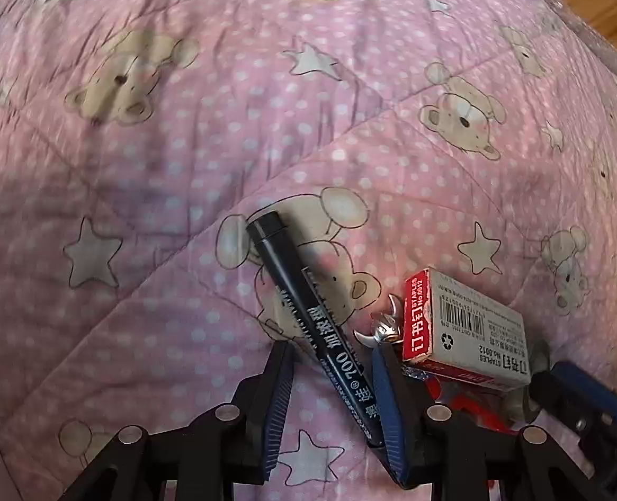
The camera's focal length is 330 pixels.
How much distance separates the camera from pixel (559, 380)? Give it in cm. Roughly is fine.
12 cm
Find the distance between pixel (115, 401) and the camera. Give it in cm. Roughly is fine.
10 cm
What's the straight distance from pixel (115, 401) over to pixel (409, 444)? Give it in cm. Roughly is fine.
11 cm
Please report the distance between the lens and pixel (541, 433). Give it in cm. Roughly is fine.
6 cm
distance from pixel (404, 64) to pixel (124, 454)? Give it in cm. Roughly is fine.
20 cm
Distance of pixel (404, 64) from the lens? Give it in cm. Roughly is fine.
15 cm
